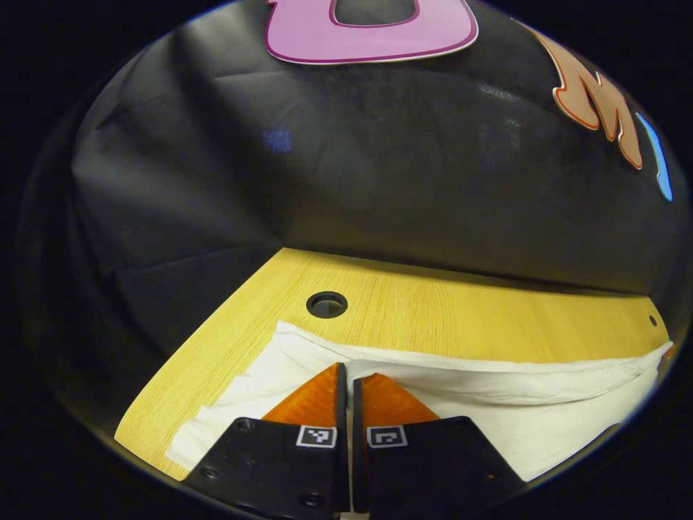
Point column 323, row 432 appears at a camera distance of 0.059 meters.
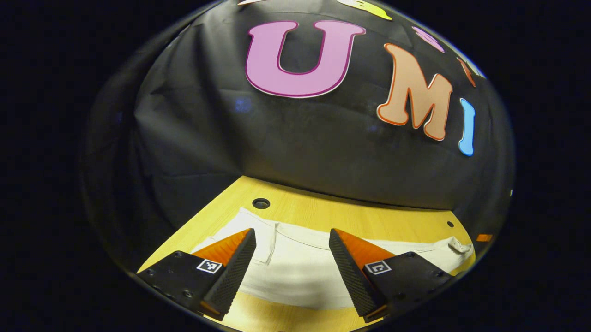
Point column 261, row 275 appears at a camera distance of 0.179 meters.
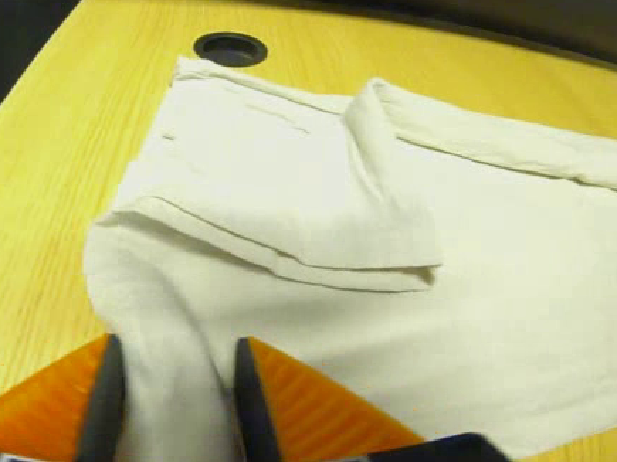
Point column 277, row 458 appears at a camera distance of 0.081 meters.
